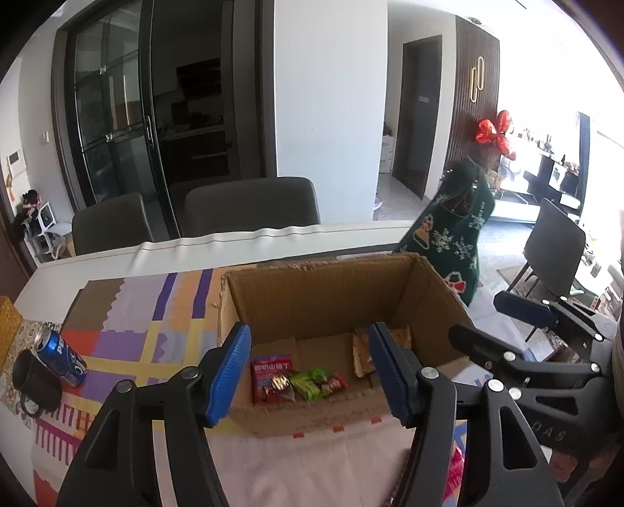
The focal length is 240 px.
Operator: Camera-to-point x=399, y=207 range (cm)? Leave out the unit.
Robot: 241.7
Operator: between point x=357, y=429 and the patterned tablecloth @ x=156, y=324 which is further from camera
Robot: patterned tablecloth @ x=156, y=324
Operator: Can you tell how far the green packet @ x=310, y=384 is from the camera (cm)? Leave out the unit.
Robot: 27.2
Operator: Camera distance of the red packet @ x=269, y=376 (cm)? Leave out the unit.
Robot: 27.5
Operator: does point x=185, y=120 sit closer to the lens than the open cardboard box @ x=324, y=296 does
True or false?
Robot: False.
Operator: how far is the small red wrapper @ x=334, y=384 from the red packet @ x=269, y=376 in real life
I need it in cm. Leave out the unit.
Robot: 8.3
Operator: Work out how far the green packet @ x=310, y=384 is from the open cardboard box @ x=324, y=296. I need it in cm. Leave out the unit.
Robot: 11.2
